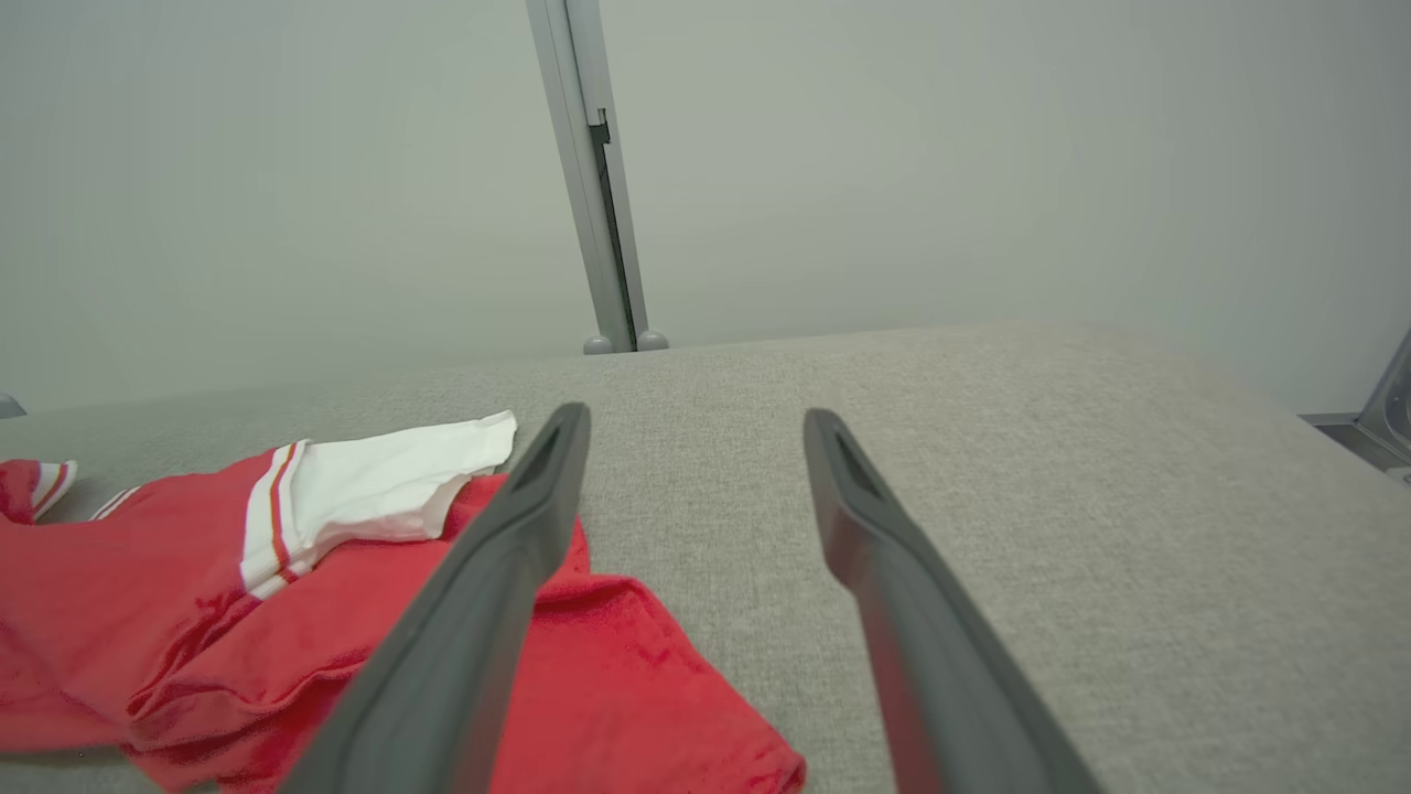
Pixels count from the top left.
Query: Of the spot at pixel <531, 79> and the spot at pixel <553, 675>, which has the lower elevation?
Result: the spot at pixel <553, 675>
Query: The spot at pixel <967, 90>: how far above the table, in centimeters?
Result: about 13.3 centimeters
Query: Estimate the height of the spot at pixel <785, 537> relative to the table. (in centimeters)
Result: about 0.0 centimeters
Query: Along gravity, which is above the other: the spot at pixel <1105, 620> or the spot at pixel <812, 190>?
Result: the spot at pixel <812, 190>
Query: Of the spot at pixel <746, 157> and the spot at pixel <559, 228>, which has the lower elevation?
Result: the spot at pixel <559, 228>
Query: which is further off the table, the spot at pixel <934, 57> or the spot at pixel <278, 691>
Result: the spot at pixel <934, 57>
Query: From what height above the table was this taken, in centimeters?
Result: about 16.9 centimeters
